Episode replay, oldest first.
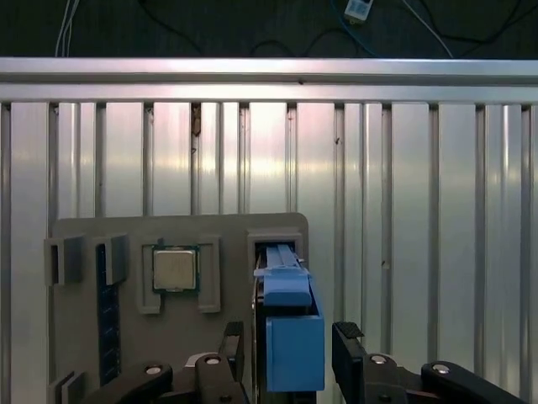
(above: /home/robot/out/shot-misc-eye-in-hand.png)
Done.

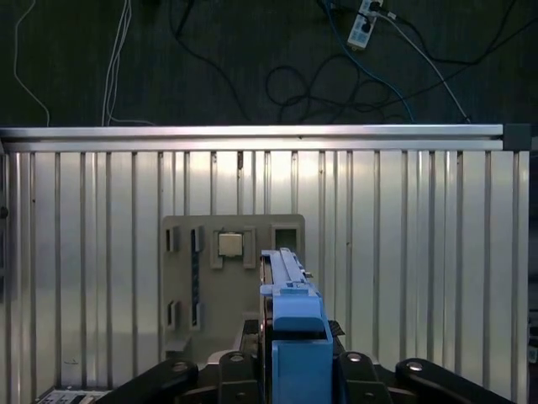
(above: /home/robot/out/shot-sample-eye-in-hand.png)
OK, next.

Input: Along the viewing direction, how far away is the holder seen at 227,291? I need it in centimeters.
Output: Roughly 48.5 centimeters
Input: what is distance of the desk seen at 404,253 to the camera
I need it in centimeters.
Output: Roughly 48.5 centimeters
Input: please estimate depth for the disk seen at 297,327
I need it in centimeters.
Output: Roughly 11.9 centimeters
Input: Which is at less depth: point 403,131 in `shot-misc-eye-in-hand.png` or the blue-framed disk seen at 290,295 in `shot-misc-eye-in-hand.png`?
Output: The blue-framed disk seen at 290,295 in `shot-misc-eye-in-hand.png`
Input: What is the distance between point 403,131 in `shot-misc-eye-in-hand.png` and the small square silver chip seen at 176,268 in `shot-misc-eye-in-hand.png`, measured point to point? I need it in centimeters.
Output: Roughly 21.7 centimeters
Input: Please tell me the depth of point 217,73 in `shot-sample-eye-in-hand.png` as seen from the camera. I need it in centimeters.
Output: Roughly 133.1 centimeters
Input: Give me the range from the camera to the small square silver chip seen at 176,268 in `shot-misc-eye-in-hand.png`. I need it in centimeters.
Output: Roughly 25.6 centimeters
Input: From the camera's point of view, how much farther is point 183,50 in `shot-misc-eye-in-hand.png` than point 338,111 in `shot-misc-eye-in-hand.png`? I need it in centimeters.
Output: Roughly 82.8 centimeters
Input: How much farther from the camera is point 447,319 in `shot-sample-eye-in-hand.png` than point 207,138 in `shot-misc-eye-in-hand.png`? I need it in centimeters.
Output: 20.4 centimeters
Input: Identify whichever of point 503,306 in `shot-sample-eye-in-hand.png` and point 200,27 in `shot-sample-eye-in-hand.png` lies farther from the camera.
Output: Point 200,27 in `shot-sample-eye-in-hand.png`
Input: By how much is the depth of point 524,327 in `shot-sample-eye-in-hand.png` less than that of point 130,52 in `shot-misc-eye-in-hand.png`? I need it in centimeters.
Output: 63.3 centimeters
